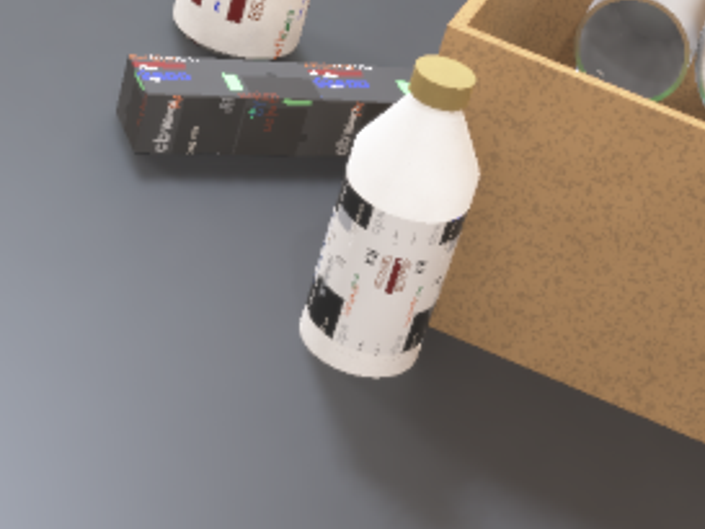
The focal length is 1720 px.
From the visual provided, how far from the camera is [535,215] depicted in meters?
0.876

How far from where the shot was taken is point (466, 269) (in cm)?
90.5

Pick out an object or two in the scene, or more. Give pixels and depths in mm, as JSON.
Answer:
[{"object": "bottle", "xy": [393, 228], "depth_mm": 829}]

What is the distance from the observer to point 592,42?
3.197 feet

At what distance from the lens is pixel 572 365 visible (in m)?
0.911

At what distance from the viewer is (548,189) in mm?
866

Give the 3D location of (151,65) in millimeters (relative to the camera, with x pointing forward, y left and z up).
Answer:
(998, 116, 115)

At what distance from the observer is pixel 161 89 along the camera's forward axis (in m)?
0.980

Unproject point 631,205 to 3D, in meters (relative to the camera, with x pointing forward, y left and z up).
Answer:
(0.854, -0.140, 0.029)

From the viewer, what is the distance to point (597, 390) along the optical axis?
35.95 inches

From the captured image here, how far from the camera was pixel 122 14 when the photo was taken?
1.127 metres
